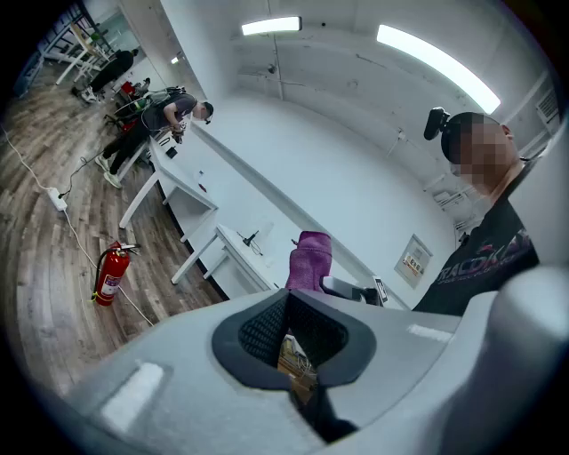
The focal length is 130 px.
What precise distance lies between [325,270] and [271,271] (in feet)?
3.775

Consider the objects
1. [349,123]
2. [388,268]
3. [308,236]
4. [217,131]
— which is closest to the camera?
[308,236]

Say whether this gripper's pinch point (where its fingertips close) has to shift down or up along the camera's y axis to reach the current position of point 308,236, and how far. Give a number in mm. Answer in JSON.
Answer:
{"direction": "up", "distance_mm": 32}

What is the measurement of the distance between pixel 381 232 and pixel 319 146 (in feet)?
4.657

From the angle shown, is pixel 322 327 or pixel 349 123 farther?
pixel 349 123

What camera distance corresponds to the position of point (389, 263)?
1.265 m

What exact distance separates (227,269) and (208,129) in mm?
2710

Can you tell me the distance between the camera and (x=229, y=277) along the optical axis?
1487 millimetres

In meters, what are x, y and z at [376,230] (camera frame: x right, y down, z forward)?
(1.022, 0.071, 1.371)

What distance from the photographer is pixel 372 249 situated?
1.326 m

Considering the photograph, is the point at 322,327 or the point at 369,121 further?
the point at 369,121

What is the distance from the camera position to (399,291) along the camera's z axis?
117.0 centimetres

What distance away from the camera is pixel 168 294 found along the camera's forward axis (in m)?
0.849

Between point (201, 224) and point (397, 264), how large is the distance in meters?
2.595

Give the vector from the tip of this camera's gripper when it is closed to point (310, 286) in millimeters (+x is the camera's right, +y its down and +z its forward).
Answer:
(26, 37, 73)

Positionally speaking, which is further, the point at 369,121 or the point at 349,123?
the point at 349,123

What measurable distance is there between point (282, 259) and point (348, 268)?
75.1 cm

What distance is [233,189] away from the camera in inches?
71.68

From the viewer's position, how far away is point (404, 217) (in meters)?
1.373

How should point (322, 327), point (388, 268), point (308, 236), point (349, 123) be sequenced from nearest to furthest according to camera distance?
point (322, 327) < point (308, 236) < point (388, 268) < point (349, 123)

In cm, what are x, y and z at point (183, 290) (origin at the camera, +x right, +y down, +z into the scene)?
(-100.4, 64.0, 104.1)

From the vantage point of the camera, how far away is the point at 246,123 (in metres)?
2.053

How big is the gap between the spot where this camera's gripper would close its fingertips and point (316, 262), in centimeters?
10.1

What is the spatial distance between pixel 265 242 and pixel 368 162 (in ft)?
5.760

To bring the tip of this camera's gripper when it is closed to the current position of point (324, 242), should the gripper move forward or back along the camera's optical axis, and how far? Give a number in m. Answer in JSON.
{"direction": "forward", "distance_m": 0.117}

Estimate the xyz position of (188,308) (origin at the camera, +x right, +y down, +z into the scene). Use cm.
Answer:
(-87.1, 75.2, 92.2)

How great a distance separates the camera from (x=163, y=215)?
1.644 metres
